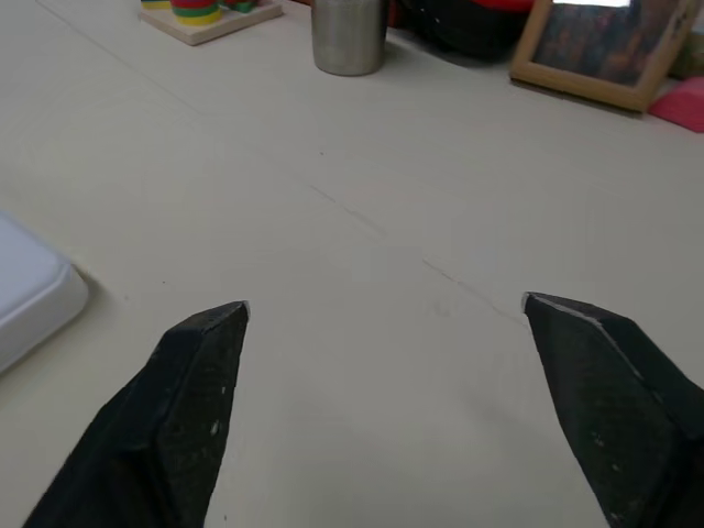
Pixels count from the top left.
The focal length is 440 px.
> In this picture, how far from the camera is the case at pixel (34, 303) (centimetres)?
about 20.2 centimetres
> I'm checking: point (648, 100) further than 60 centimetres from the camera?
no
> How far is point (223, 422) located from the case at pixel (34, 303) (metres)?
about 0.173 metres
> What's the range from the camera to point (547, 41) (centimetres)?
about 38.4 centimetres
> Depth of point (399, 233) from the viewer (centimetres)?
about 27.0 centimetres
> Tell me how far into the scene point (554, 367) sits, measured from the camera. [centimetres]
about 9.0 centimetres
